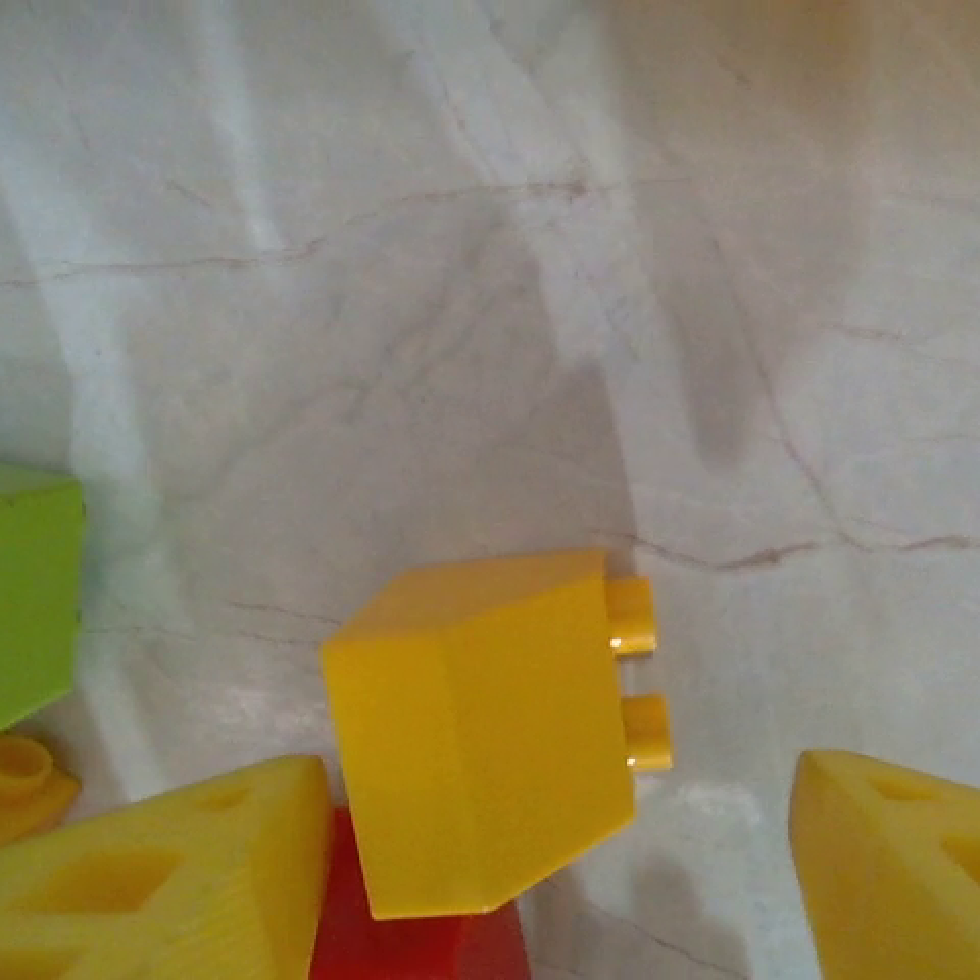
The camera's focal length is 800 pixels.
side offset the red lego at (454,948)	0.012 m to the left
